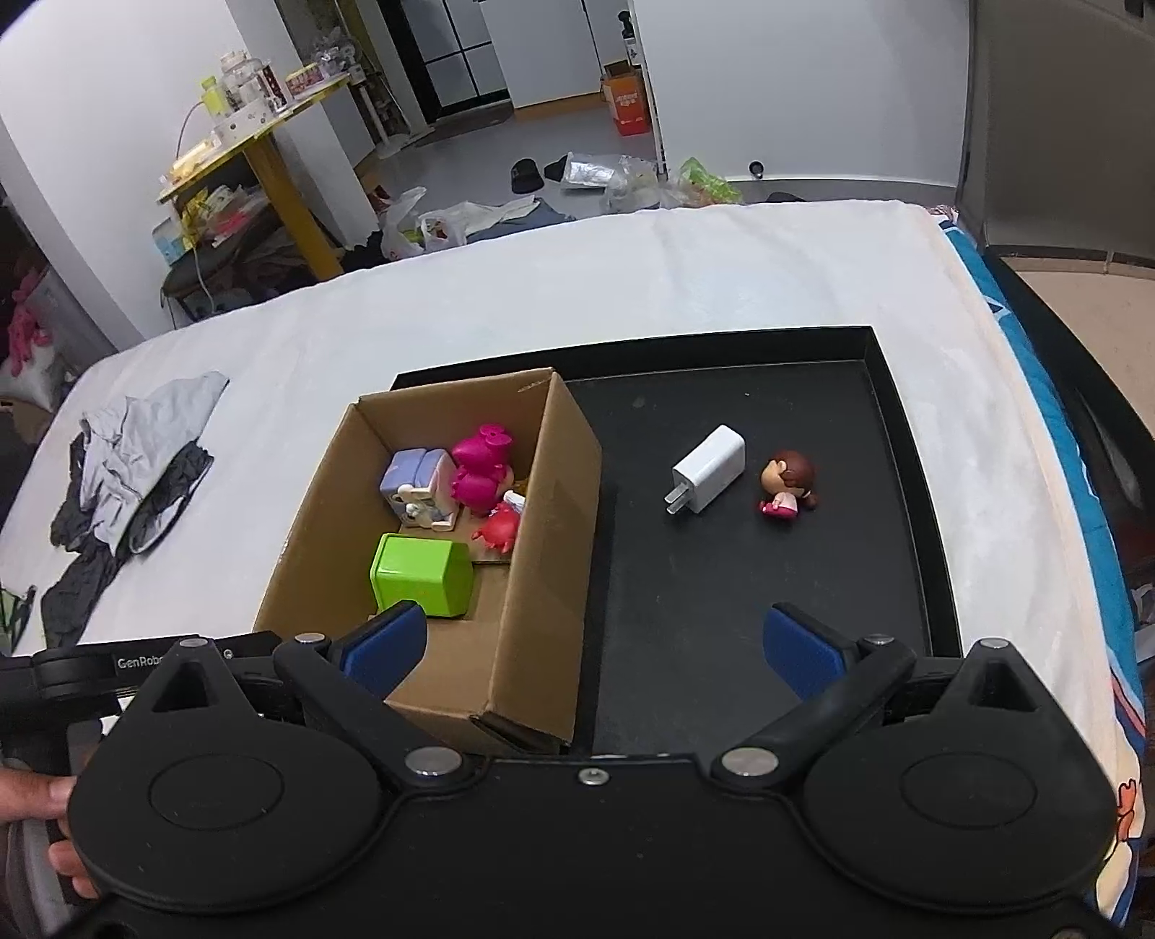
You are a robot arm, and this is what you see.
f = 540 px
> Getting the green cube near (424,576) to the white charger plug means moving it which way on screen, right or left?
right
> Versus the white charger plug, is the lilac toy further right or further left in the image?
left
